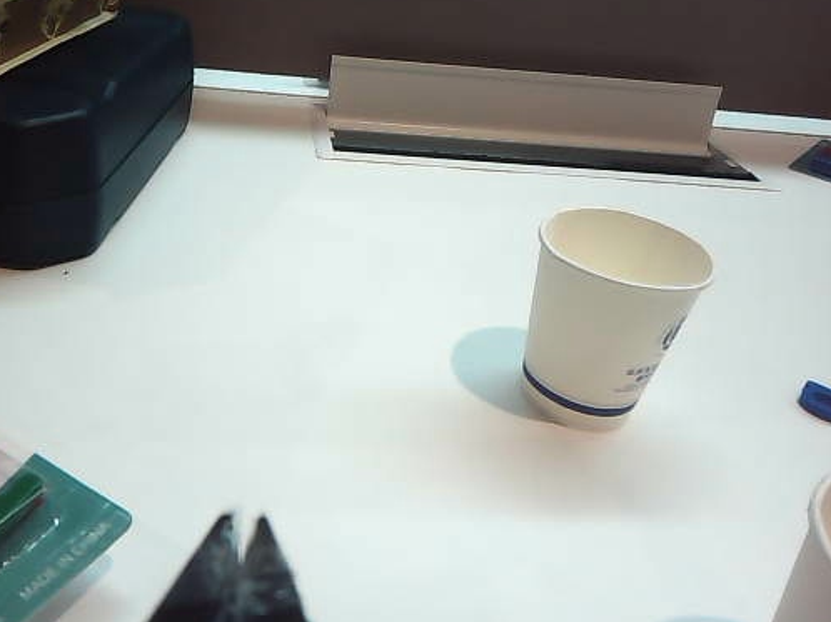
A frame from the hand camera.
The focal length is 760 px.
<question>Distance from the end of the fingers to the cup at (573, 362), please. Measure in cm.</question>
<answer>about 26.9 cm</answer>
